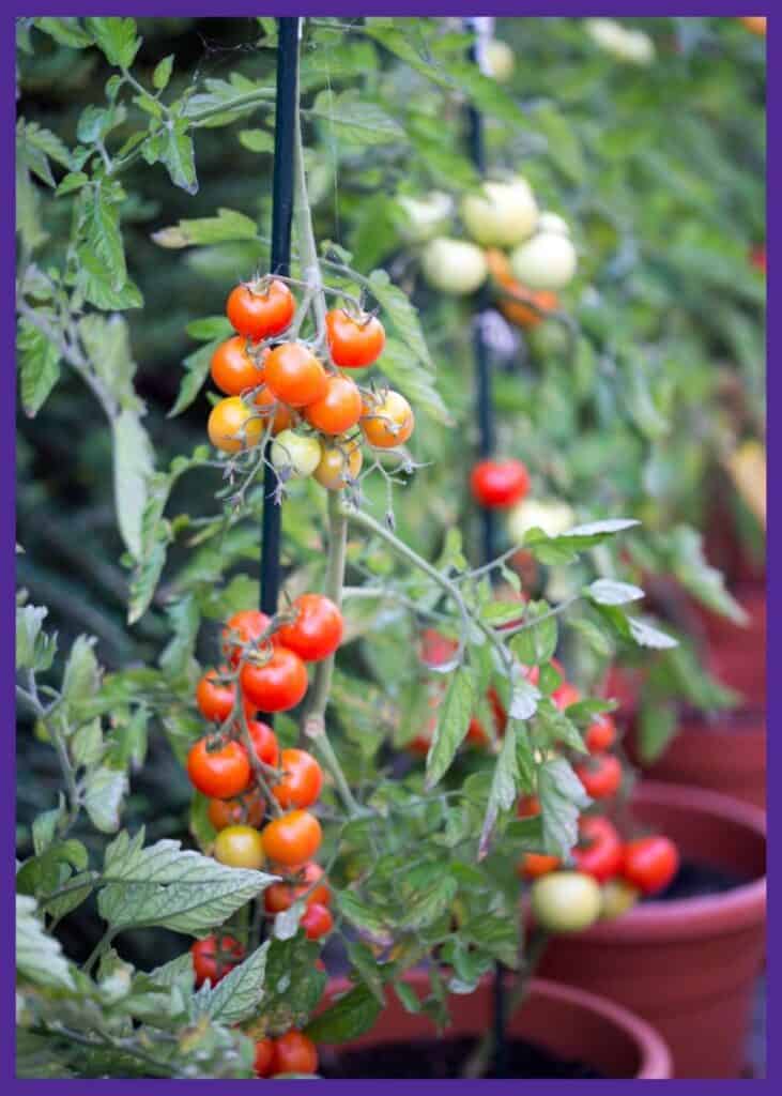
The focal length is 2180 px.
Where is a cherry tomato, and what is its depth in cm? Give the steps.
Position in the image: (565, 901)
Opposite edges: (532, 900), (600, 902)
Apparent size = √((600 - 532)² + (902 - 900)²) = 68 px
Physical size ≈ 4.3 cm
Distance from the camera = focal length × physical size / apparent size = 2180 × 4.3 / 68 = 137.9 cm
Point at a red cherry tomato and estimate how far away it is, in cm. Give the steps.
Position in the image: (261, 309)
Opposite edges: (227, 315), (294, 304)
Apparent size = √((294 - 227)² + (315 - 304)²) = 68 px
Physical size ≈ 3.1 cm
Distance from the camera = focal length × physical size / apparent size = 2180 × 3.1 / 68 = 99.4 cm
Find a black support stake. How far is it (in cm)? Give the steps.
Position in the image: (489, 526)
Opposite edges: (473, 27), (504, 1069)
Apparent size = √((504 - 473)² + (1069 - 27)²) = 1042 px
Physical size ≈ 68.2 cm
Distance from the camera = focal length × physical size / apparent size = 2180 × 68.2 / 1042 = 142.7 cm
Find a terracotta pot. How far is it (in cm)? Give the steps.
Position in the image: (534, 1022)
Opposite edges: (326, 996), (664, 1046)
Apparent size = √((664 - 326)² + (1046 - 996)²) = 342 px
Physical size ≈ 21.2 cm
Distance from the camera = focal length × physical size / apparent size = 2180 × 21.2 / 342 = 135.1 cm
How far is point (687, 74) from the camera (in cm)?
191.7
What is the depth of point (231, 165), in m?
1.745
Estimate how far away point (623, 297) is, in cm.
169.7
